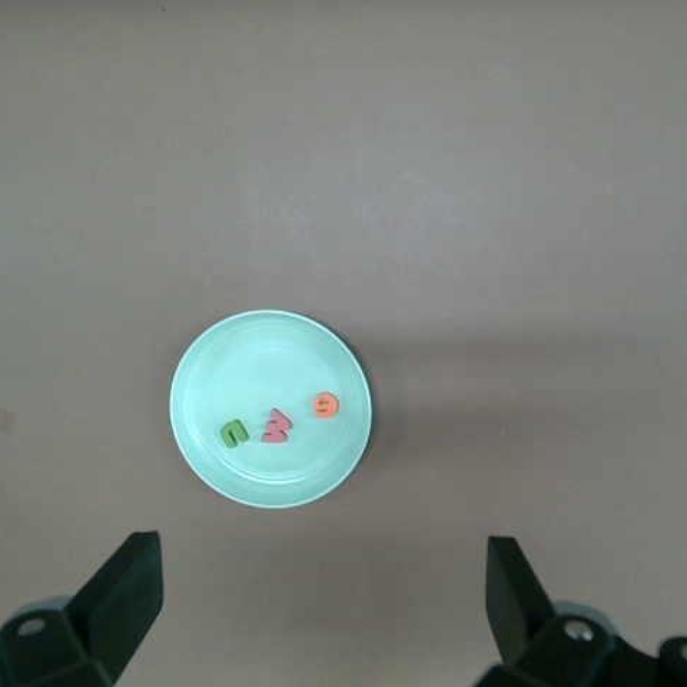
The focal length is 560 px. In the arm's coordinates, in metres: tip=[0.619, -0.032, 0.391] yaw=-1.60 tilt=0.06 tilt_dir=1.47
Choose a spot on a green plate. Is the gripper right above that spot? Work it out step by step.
Green plate: at (261, 357)
Spot straight below the gripper: (373, 361)
Error right in the image ≈ -0.112 m
Error up in the image ≈ 0.006 m
Image right, in the arm's axes = (cos(yaw), sin(yaw)) = (cos(-1.60), sin(-1.60)) = (-0.029, -1.000)
Image up, in the arm's axes = (-sin(yaw), cos(yaw)) = (1.000, -0.029)
Move = error right * image right + error up * image up = -0.112 * (-0.029, -1.000) + 0.006 * (1.000, -0.029) = (0.009, 0.112) m
Goal = tip + move = (0.619, -0.032) + (0.009, 0.112) = (0.628, 0.080) m
Distance to move = sqrt(0.009^2 + 0.112^2) = 0.112 m
Lined up (within 0.02 m)? 0.112 >= 0.02, so no
